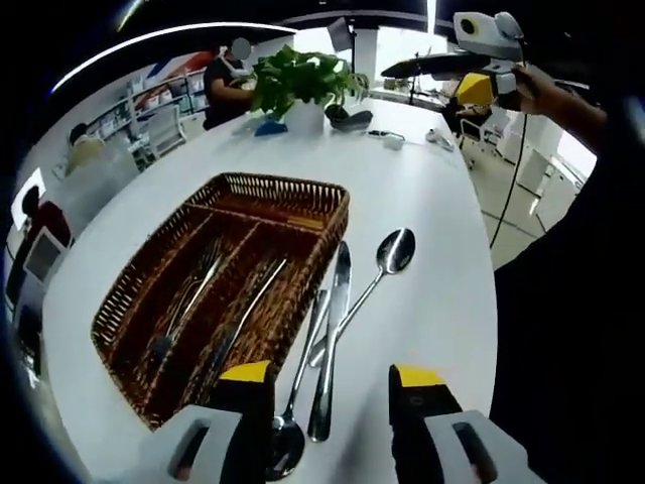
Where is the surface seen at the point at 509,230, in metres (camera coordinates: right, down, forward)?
(1.572, -0.274, 1.422)

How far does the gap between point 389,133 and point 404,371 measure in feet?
2.222

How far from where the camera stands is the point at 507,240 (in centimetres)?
133.9

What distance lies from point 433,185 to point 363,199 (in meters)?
0.179

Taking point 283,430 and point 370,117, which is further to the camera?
point 370,117

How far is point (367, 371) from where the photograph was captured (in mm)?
180

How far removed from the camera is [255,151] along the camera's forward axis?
51.4 cm

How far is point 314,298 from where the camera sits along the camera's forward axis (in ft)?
0.747

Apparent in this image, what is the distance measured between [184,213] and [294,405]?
31.3cm

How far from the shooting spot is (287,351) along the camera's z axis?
0.187 meters

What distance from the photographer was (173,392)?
135 mm

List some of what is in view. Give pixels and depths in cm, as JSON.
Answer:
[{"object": "white table", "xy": [422, 182], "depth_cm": 40.3}, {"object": "knife", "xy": [247, 314], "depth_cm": 20.8}, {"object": "spoon", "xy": [393, 251], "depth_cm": 25.2}, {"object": "potted plant", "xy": [303, 81], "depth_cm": 42.8}, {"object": "brown wicker cutlery tray", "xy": [325, 247], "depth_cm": 22.3}]

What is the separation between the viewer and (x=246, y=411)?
0.195 ft

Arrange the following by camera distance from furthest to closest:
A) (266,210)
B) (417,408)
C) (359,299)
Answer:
1. (266,210)
2. (359,299)
3. (417,408)

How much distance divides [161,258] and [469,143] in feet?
14.568

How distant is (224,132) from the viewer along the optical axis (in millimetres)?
723

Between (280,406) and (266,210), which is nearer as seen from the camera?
(280,406)

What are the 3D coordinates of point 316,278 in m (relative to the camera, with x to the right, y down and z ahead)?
(-0.018, 0.019, 0.223)
